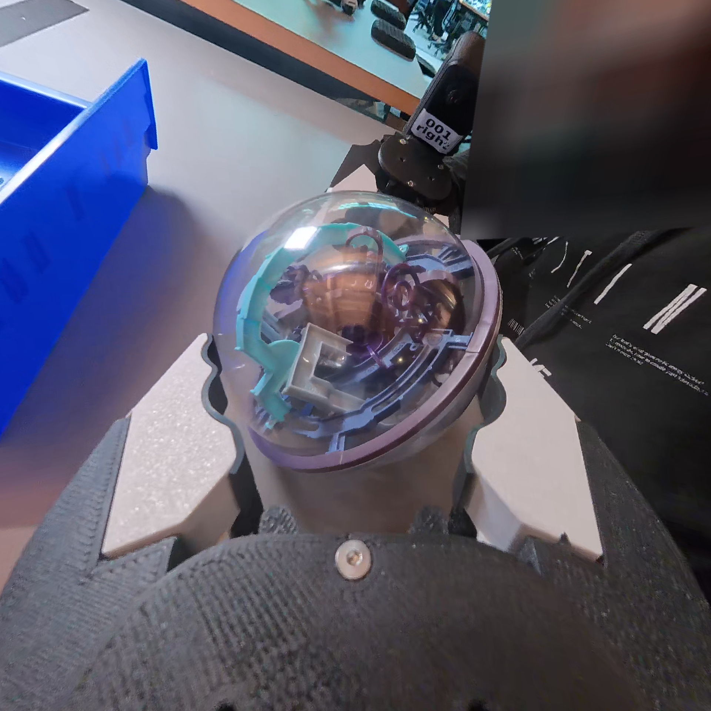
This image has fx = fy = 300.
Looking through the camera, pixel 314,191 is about 40 cm away.
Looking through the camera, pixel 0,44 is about 33 cm away.
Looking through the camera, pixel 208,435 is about 8 cm away.
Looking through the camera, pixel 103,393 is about 19 cm away.
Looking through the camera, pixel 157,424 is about 8 cm away.
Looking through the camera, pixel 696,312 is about 21 cm away.
